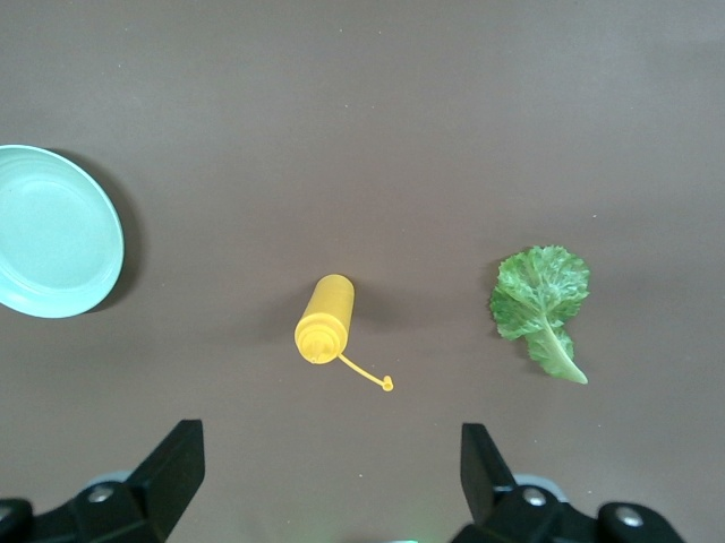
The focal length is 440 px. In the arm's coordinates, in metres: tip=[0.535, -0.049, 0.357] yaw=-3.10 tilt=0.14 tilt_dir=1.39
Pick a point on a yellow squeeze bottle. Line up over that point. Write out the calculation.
Yellow squeeze bottle: pixel (323, 327)
Going straight down, the gripper lands at: (362, 246)
Error right in the image ≈ -0.030 m
Error up in the image ≈ -0.044 m
Image right, in the arm's axes = (cos(yaw), sin(yaw)) = (cos(-3.10), sin(-3.10)) = (-0.999, -0.042)
Image up, in the arm's axes = (-sin(yaw), cos(yaw)) = (0.042, -0.999)
Move = error right × image right + error up × image up = -0.030 × (-0.999, -0.042) + (-0.044) × (0.042, -0.999) = (0.028, 0.045) m
Goal = tip + move = (0.535, -0.049) + (0.028, 0.045) = (0.563, -0.004) m
Length of the move = √(0.028² + 0.045²) = 0.053 m
Lined up before moving (within 0.02 m)? 0.053 ≥ 0.02, so no
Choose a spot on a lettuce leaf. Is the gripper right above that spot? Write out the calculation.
Lettuce leaf: pixel (542, 285)
Going straight down, the gripper lands at: (362, 246)
Error right in the image ≈ 0.207 m
Error up in the image ≈ -0.044 m
Image right, in the arm's axes = (cos(yaw), sin(yaw)) = (cos(-3.10), sin(-3.10)) = (-0.999, -0.042)
Image up, in the arm's axes = (-sin(yaw), cos(yaw)) = (0.042, -0.999)
Move = error right × image right + error up × image up = 0.207 × (-0.999, -0.042) + (-0.044) × (0.042, -0.999) = (-0.209, 0.035) m
Goal = tip + move = (0.535, -0.049) + (-0.209, 0.035) = (0.326, -0.014) m
Length of the move = √((-0.209)² + 0.035²) = 0.212 m
Lined up (within 0.02 m)? 0.212 ≥ 0.02, so no
